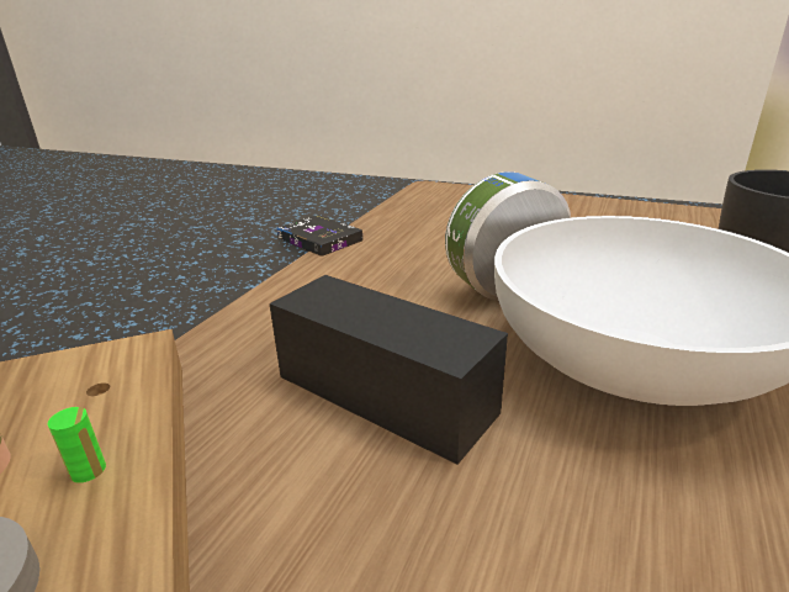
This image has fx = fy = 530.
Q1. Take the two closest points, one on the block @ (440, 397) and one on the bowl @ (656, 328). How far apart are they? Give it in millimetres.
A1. about 13 millimeters

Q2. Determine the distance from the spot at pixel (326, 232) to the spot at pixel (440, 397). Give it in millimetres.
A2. about 277 millimeters

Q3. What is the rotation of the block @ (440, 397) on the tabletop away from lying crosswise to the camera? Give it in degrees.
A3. about 37 degrees

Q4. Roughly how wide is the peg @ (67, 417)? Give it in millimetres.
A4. about 12 millimeters

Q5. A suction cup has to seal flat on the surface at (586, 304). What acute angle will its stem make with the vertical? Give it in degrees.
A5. about 33 degrees

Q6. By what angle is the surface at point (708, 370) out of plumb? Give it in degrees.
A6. about 6 degrees

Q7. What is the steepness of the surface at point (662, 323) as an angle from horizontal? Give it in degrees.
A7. about 28 degrees

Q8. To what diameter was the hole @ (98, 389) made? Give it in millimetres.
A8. about 10 millimeters

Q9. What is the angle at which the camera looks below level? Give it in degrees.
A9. about 27 degrees

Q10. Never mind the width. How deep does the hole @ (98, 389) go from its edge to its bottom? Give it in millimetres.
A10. about 6 millimeters

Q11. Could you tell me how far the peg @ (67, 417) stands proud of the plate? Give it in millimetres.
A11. about 26 millimeters

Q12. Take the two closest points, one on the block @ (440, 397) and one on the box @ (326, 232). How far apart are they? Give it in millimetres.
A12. about 140 millimeters

